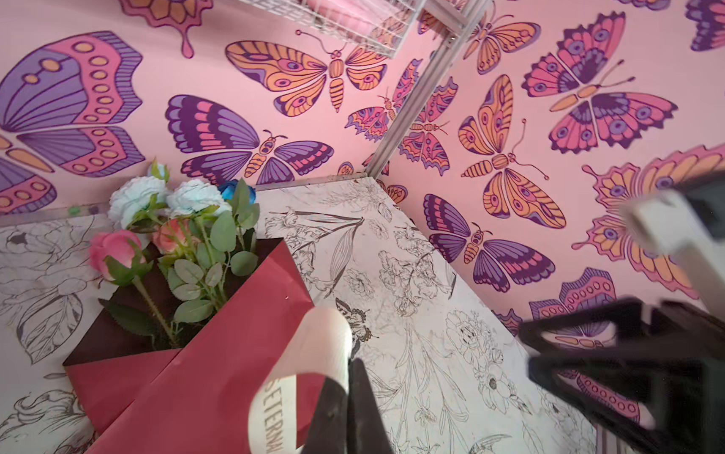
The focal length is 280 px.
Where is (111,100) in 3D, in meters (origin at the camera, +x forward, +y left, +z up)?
(0.317, 0.301, 0.142)

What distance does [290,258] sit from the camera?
1.237ft

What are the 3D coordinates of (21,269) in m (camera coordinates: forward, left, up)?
(0.284, 0.364, -0.042)

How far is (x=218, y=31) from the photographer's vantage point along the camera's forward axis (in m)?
0.343

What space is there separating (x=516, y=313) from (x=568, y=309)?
10.6 centimetres

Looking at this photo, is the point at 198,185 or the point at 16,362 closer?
the point at 16,362

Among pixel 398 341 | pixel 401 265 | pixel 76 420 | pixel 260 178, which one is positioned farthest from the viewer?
pixel 401 265

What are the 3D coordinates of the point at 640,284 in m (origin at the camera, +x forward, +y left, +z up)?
(0.571, -0.518, -0.098)

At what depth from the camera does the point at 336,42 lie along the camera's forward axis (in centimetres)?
47.7

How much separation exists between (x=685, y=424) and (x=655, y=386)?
0.017 m

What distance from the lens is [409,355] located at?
0.484 metres

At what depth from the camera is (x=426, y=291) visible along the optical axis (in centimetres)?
61.2

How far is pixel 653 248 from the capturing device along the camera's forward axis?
17.7cm

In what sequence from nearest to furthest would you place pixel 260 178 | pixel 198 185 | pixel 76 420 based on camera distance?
1. pixel 76 420
2. pixel 198 185
3. pixel 260 178

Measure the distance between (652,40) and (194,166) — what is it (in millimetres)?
790

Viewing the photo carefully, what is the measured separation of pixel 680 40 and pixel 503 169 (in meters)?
0.311

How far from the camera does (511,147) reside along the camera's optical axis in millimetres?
652

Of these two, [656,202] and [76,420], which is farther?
[76,420]

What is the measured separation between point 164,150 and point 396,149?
586mm

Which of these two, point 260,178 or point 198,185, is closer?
point 198,185

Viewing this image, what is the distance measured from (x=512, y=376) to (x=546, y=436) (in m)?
0.091

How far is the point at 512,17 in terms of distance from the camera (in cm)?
60.0

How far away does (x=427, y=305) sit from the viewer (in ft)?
1.923
